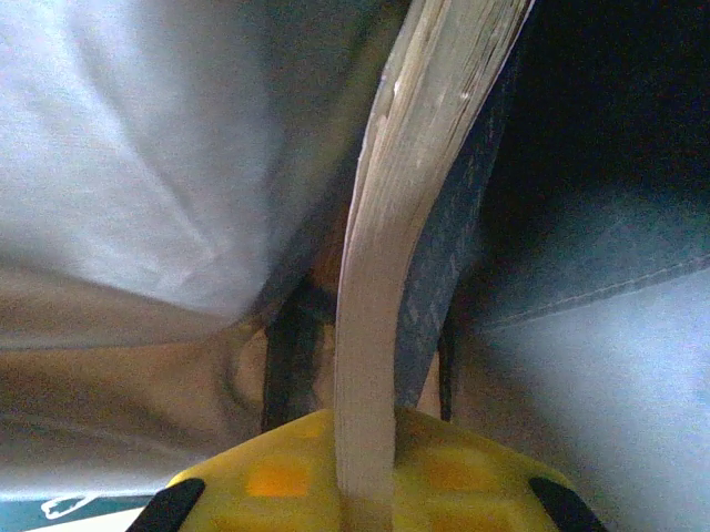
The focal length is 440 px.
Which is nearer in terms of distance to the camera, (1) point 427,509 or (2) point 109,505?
(1) point 427,509

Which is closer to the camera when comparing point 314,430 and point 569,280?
point 314,430

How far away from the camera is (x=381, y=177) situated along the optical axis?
0.216 feet

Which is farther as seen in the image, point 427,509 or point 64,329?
point 64,329

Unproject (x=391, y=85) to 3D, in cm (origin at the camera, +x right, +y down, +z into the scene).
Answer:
(0.5, -2.6, 6.2)

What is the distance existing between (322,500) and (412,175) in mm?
49

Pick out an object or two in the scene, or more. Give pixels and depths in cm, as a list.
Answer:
- held book (382, 277): 6.8 cm

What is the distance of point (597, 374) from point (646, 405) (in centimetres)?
1.7

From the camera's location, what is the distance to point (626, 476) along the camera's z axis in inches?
5.76

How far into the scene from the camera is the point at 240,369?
0.182m

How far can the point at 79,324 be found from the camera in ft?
0.418

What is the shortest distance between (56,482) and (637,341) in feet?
0.599

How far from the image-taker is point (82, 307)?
0.126 meters

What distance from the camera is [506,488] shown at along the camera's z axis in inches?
2.47

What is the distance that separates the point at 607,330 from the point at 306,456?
124 millimetres

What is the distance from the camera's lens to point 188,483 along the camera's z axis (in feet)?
0.206

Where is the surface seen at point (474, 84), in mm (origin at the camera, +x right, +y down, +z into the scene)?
(18, -28, 65)

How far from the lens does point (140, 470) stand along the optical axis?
0.457 feet
